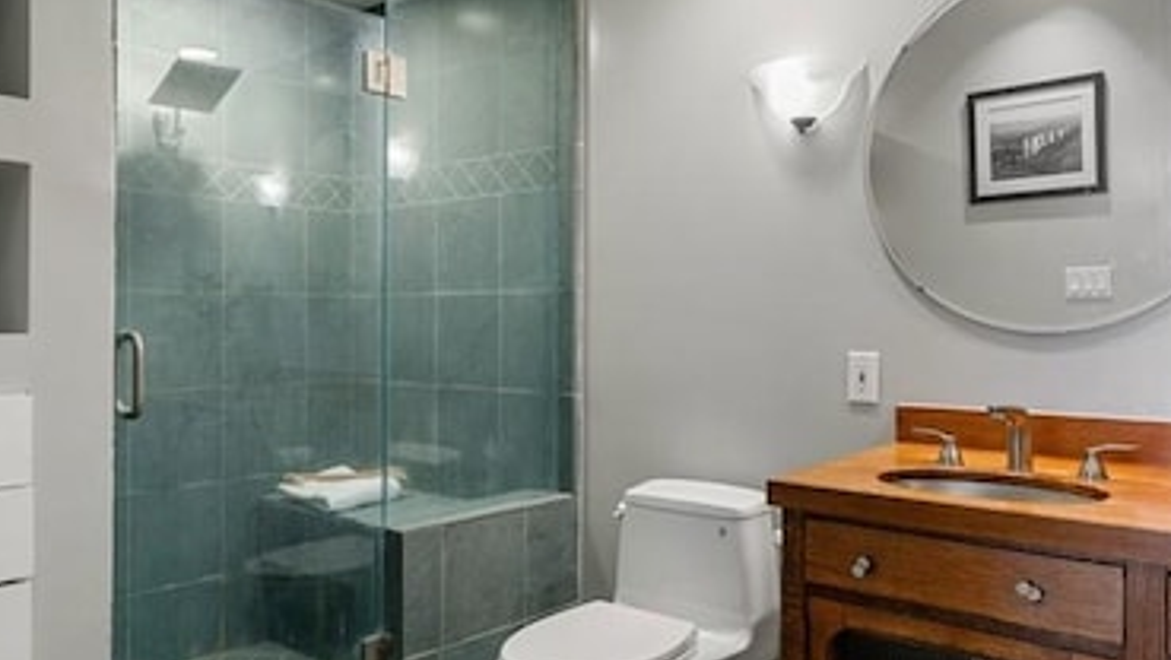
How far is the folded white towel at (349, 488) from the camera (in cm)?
282.8
